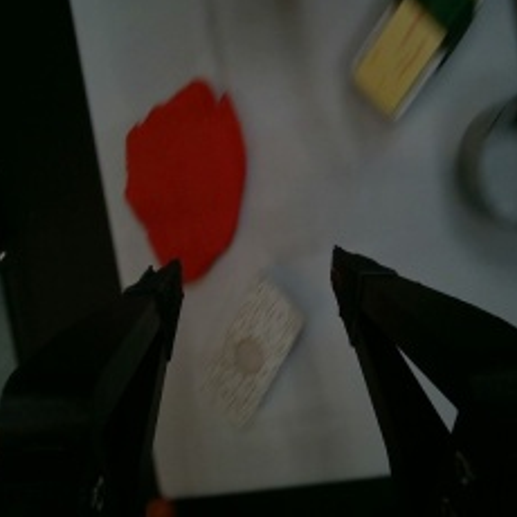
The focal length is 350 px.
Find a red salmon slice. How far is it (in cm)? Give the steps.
Location: (185, 171)
Opposite edges: (127, 182), (243, 182)
Apparent size = 243 - 127 = 116 px
Real size ≈ 8.5 cm
Distance = focal length * real size / apparent size = 350 * 8.5 / 116 = 25.6 cm
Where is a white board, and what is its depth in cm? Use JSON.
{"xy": [311, 77], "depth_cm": 24.4}
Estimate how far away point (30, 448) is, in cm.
7.1
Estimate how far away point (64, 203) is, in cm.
29.0
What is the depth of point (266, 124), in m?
0.247
